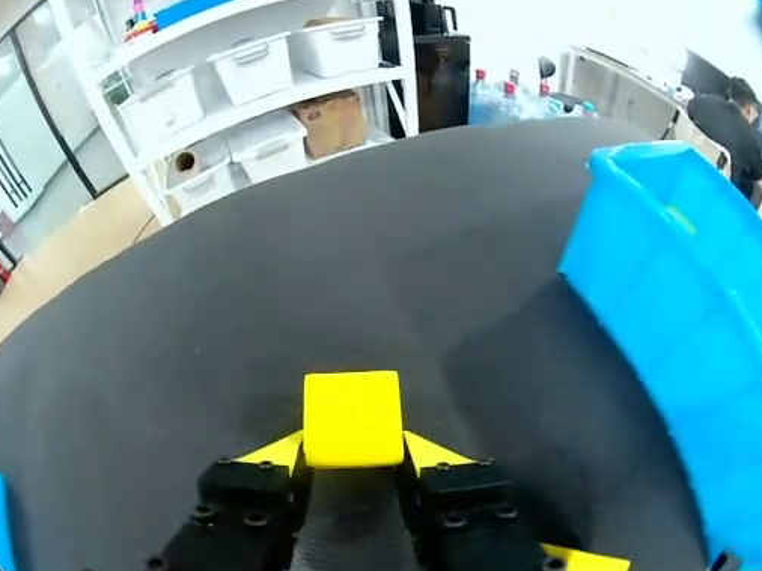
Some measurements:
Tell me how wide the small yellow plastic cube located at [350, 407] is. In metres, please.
0.029

